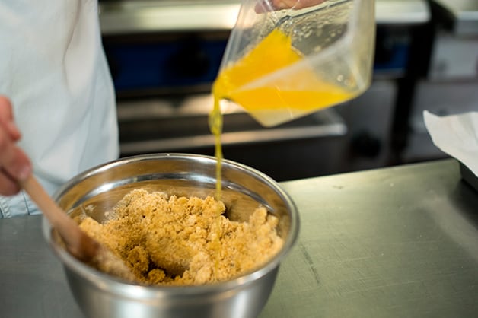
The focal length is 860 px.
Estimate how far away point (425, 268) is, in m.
0.992
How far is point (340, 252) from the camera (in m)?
1.011
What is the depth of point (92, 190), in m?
0.915
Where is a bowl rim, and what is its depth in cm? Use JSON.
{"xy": [172, 290], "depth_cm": 74.4}
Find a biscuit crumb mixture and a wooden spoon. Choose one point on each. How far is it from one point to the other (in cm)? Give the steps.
Biscuit crumb mixture: at (184, 239), depth ~ 92.5 cm
Wooden spoon: at (76, 234), depth ~ 81.2 cm
Gap in the image plane ~ 9.6 cm
Depth gap = 92.5 - 81.2 = 11.3 cm
Straight-line distance = sqrt(gap in the image plane**2 + depth gap**2) = sqrt(9.6**2 + 11.3**2) = 14.8 cm
